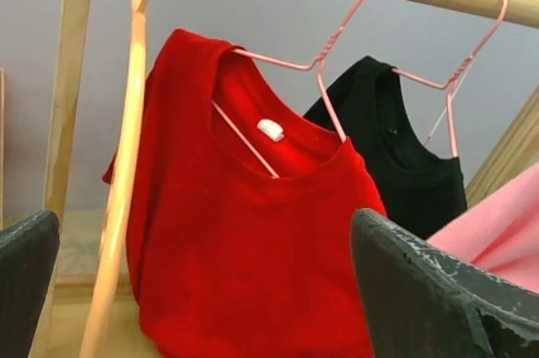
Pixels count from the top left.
### Tell me the along-axis distance from the gripper's tips to the black shirt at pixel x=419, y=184. Tell me briefly.
About 8.2 inches, forward only.

### Is the black shirt sitting left or right of the fingertips? Answer in a sentence.
The answer is right.

